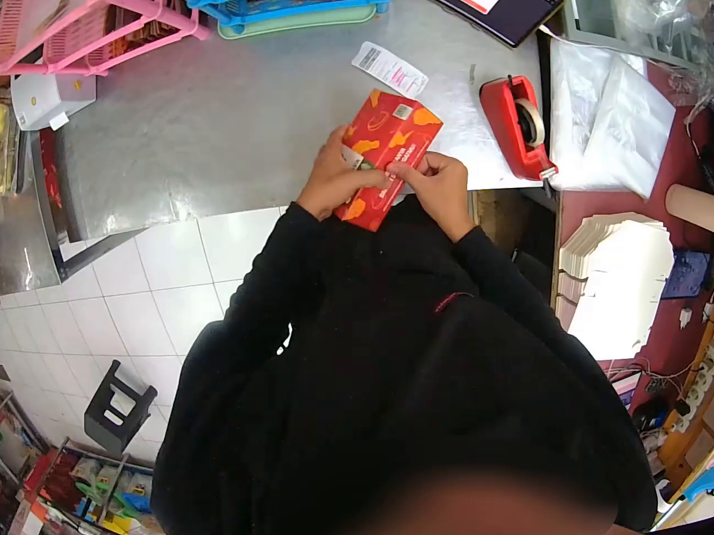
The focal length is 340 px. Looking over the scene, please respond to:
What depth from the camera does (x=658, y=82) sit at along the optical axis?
0.49 m

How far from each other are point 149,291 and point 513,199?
1.84 m

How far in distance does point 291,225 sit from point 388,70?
0.35m

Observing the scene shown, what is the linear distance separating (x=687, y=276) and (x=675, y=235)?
171mm

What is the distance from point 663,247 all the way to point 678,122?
0.32 m

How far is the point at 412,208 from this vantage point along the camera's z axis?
0.52 metres

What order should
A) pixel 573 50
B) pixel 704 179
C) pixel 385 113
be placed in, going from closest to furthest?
pixel 385 113 → pixel 573 50 → pixel 704 179

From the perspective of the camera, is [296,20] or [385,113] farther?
[296,20]

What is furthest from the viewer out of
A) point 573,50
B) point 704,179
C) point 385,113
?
point 704,179

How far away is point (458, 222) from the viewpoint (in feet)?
1.38

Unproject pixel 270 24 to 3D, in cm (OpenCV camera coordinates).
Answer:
(-17.9, -44.5, 50.4)

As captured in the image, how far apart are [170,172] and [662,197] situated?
1.15 m

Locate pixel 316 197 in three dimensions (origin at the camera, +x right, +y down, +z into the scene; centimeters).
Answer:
(-5.0, -8.4, 40.8)

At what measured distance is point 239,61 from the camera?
53.0cm

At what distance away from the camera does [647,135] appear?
0.52 meters

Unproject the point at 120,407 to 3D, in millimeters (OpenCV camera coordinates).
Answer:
(-1806, 1043, 1947)

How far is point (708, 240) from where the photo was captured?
62.6 cm

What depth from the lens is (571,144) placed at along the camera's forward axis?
54.6 centimetres

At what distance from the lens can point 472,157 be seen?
62.1cm

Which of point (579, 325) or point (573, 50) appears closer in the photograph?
point (573, 50)

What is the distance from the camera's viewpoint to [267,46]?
0.53m

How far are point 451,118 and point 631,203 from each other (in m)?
0.48
